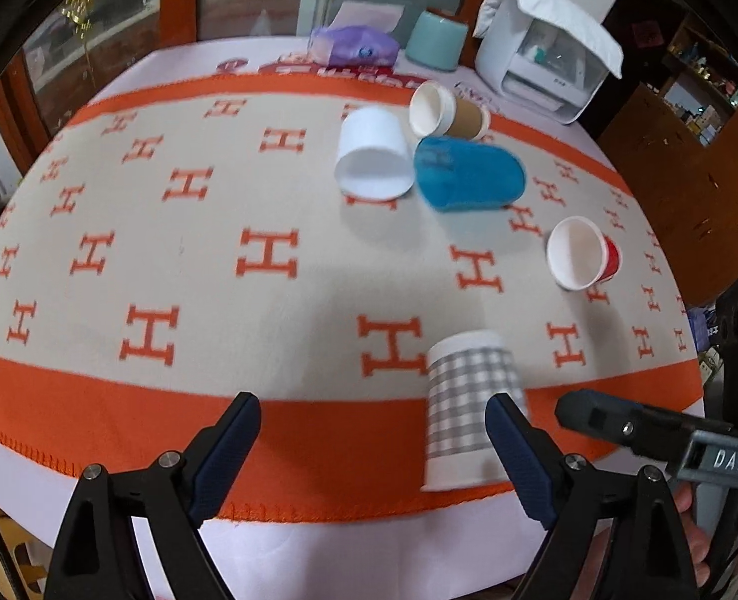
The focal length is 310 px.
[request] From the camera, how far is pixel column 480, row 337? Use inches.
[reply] Around 6.5 inches.
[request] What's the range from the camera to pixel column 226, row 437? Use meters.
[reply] I'd say 0.083 meters.
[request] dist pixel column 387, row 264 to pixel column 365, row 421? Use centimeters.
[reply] That's roughly 11.7 centimeters.
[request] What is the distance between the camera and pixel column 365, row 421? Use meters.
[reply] Its depth is about 0.179 meters.
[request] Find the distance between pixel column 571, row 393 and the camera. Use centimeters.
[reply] It's roughly 11.6 centimeters from the lens.
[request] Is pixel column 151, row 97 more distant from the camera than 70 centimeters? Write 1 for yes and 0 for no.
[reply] 0
